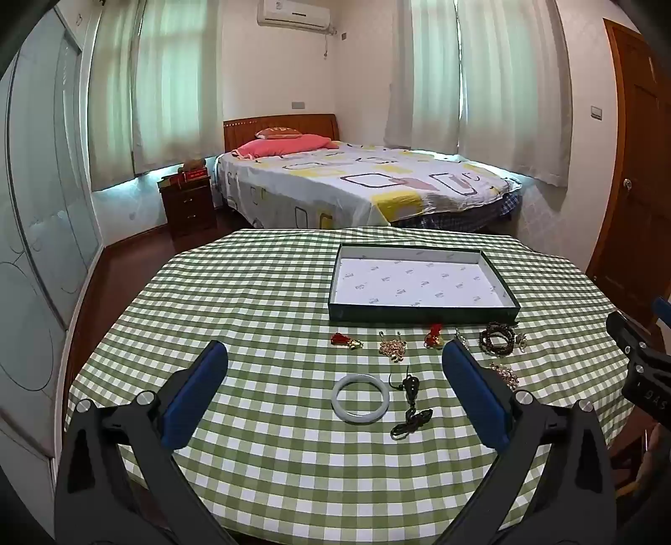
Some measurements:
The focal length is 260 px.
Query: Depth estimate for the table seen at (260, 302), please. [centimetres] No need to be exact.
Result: About 45 centimetres
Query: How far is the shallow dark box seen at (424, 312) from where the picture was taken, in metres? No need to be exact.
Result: About 0.38 metres
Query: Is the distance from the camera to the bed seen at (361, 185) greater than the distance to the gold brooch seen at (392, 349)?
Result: Yes
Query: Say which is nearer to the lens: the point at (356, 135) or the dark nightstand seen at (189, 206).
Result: The dark nightstand seen at (189, 206)
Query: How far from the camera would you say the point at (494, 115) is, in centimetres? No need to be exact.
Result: About 132 centimetres
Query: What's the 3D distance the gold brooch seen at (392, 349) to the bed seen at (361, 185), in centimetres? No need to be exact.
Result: About 69 centimetres
